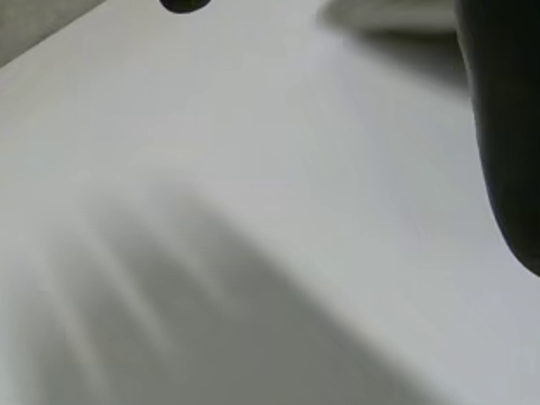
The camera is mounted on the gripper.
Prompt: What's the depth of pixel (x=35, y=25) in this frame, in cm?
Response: Around 58.4 cm

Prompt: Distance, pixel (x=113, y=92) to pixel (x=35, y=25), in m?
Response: Around 0.193 m

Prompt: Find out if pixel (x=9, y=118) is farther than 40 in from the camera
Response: No

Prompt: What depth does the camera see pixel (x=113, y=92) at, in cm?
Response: Around 44.8 cm

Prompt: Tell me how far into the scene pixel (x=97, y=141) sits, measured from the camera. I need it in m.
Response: Around 0.401 m

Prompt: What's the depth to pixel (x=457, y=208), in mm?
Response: Around 236 mm

